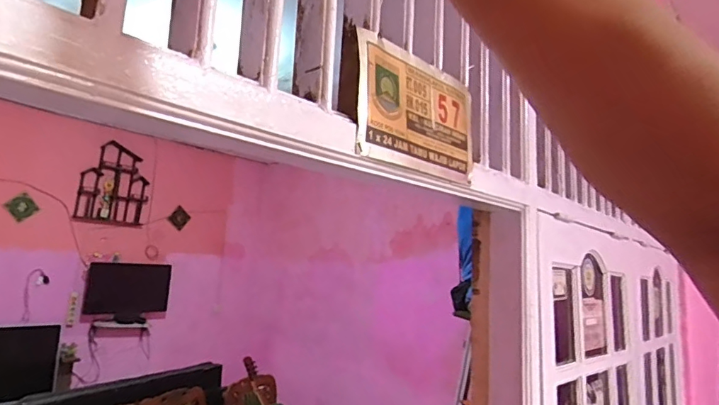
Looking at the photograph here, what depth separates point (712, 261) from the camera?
0.25m

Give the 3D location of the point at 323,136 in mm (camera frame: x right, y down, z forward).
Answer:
(-36, -64, 448)

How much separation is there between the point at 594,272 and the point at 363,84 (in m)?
0.85

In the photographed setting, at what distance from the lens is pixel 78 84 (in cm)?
28.5

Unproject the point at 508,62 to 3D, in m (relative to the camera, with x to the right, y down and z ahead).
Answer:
(0.080, -0.075, 0.254)

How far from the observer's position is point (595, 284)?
3.619ft

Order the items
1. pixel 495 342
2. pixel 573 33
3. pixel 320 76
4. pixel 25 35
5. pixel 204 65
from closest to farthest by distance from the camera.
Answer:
1. pixel 573 33
2. pixel 25 35
3. pixel 204 65
4. pixel 320 76
5. pixel 495 342

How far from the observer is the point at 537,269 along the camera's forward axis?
0.82 m

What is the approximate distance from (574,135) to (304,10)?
1.091ft

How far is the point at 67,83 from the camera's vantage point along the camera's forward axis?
0.921 ft

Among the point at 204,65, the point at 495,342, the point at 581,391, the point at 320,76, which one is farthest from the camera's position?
the point at 581,391

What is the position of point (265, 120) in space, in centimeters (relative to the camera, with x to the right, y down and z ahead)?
(-8.1, -7.1, 39.5)

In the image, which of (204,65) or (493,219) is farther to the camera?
(493,219)

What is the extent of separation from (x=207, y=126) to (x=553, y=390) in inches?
30.22

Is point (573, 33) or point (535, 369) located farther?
point (535, 369)

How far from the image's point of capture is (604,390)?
1.09 meters

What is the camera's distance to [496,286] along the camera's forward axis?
80.5 centimetres

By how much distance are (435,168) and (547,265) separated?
1.304 ft

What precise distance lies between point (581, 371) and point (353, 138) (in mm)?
764

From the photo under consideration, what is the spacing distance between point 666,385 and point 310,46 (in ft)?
5.47

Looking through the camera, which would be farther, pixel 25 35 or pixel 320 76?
pixel 320 76

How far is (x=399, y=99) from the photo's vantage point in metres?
0.54

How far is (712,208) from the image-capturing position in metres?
0.24
